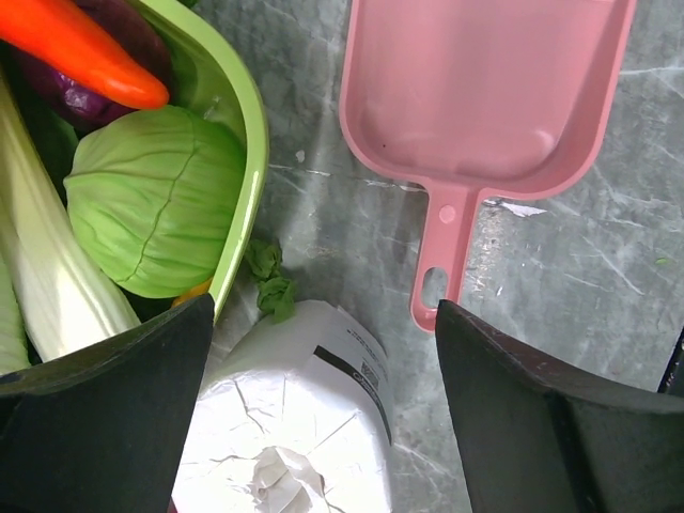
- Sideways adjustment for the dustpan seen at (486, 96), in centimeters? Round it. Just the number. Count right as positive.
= +9
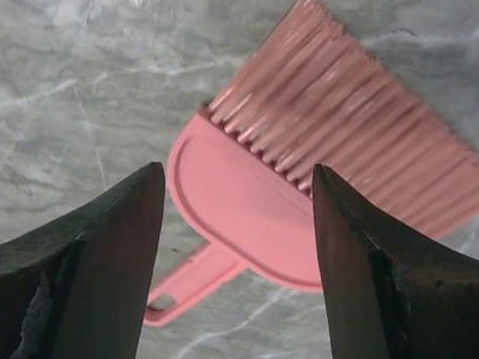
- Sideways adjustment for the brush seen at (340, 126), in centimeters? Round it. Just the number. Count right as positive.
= +4
